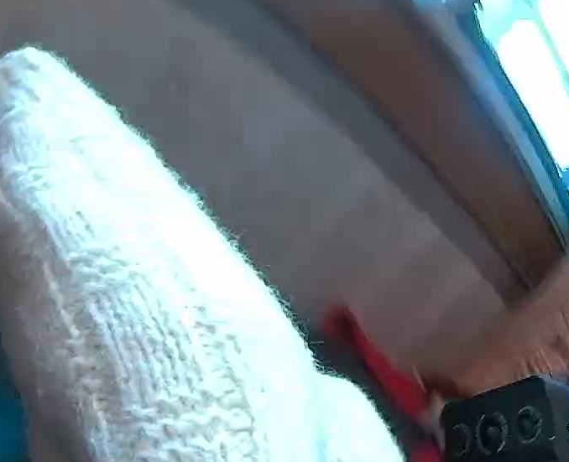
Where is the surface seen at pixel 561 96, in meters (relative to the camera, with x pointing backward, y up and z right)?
(-0.901, 0.288, 0.554)

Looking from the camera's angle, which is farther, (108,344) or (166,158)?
(166,158)

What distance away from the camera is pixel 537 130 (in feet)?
2.80

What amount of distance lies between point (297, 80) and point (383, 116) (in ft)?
0.46

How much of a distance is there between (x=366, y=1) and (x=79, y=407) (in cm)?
61.5

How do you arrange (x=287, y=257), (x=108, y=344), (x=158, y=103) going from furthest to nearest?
(x=287, y=257) → (x=158, y=103) → (x=108, y=344)

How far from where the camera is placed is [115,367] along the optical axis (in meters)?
0.09

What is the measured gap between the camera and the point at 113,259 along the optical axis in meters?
0.10

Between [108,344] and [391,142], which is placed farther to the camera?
[391,142]

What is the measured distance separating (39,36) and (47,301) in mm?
466

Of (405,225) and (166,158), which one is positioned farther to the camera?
(405,225)

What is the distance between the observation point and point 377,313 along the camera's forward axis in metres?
0.87

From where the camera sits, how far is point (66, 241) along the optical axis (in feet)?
0.32

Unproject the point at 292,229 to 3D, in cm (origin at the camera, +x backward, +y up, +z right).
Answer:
(-70.8, 0.2, 1.1)

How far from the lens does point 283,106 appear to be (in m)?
0.62

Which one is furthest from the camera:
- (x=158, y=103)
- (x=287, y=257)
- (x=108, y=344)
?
(x=287, y=257)

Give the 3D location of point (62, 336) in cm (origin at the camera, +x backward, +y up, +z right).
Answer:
(-9.0, -1.9, -4.2)

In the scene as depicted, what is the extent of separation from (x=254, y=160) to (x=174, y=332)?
0.56 meters

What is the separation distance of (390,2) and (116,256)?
611 millimetres

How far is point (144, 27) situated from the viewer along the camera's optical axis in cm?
50.6

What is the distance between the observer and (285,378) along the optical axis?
0.324 ft

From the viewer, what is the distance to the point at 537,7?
0.77m

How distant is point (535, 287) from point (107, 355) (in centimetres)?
110.1
